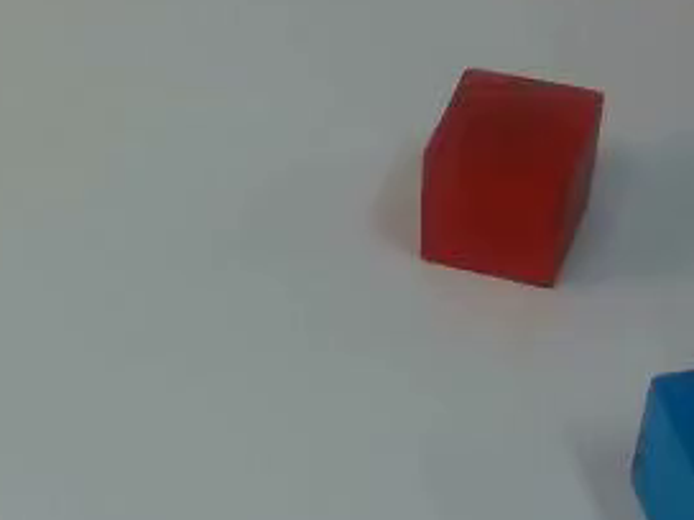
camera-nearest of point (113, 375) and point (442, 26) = Point (113, 375).
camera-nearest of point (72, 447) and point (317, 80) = Point (72, 447).
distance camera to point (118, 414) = 52.0 cm.
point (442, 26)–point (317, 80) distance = 6.0 cm.
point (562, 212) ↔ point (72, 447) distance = 18.0 cm.
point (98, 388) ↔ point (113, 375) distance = 0.7 cm.
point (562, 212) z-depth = 53.5 cm.
